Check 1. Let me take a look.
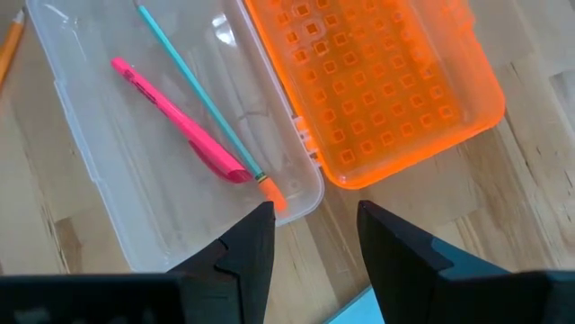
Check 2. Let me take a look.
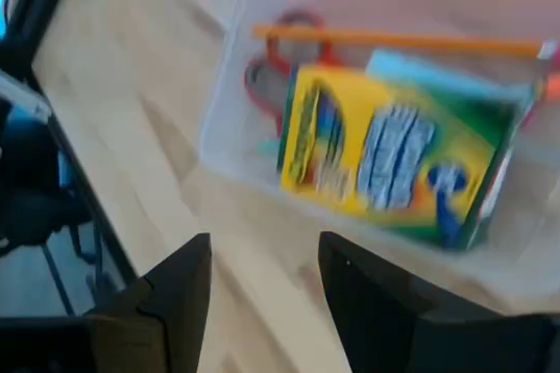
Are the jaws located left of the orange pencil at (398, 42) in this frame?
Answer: Yes.
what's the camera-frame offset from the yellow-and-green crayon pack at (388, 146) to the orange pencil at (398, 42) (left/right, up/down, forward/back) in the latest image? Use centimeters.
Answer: Right: 2.5 centimeters, up: 6.9 centimeters, forward: 4.0 centimeters.
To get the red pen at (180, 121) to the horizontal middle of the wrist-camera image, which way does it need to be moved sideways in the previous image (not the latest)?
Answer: Right.
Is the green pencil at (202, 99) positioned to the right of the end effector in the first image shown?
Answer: No.
